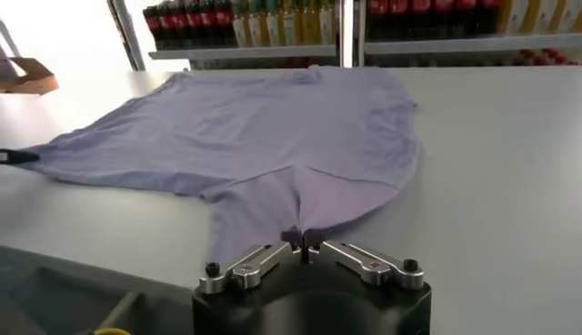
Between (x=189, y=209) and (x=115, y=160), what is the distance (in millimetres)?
183

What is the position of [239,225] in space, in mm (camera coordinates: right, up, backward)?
(-56, -56, -311)

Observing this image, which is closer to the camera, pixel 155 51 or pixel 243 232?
pixel 243 232

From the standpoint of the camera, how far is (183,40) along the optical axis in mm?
1334

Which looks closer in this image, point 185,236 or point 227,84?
point 185,236

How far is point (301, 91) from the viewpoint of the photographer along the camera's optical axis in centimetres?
59.8

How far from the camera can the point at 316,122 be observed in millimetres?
483

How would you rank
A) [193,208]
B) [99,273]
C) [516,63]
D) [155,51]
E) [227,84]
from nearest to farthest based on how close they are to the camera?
[99,273], [193,208], [227,84], [516,63], [155,51]

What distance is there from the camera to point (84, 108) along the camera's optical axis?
25.83 inches

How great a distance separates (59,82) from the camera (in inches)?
98.63

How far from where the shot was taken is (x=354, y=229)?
301 mm

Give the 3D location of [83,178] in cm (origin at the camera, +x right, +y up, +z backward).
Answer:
(-29.3, -1.1, -41.5)

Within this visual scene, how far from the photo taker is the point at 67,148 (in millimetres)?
493

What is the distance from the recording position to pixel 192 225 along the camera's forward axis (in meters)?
0.329

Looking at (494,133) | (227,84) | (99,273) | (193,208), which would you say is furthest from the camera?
(227,84)

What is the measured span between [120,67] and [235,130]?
7.310 ft

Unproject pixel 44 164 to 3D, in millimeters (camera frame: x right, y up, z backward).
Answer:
(-381, 10, -456)

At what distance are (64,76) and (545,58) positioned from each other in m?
3.156

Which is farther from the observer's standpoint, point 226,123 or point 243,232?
point 226,123

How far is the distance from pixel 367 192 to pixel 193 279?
199 mm

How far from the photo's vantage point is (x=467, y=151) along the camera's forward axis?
15.14 inches

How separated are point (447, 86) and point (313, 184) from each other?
1.217 feet

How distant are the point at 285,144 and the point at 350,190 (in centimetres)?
13.8
